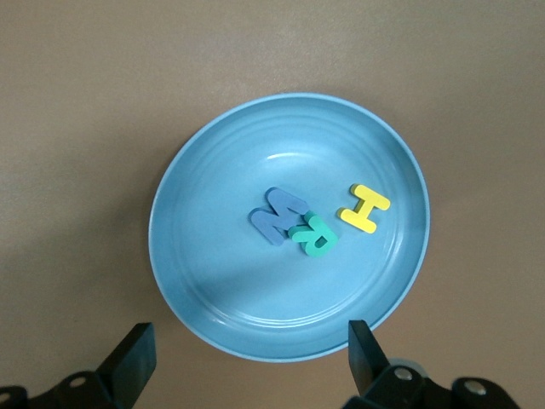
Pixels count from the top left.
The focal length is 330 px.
The TCP reaches the blue plate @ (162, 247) after a tool-frame translation of 6 cm left, 3 cm up and 6 cm forward.
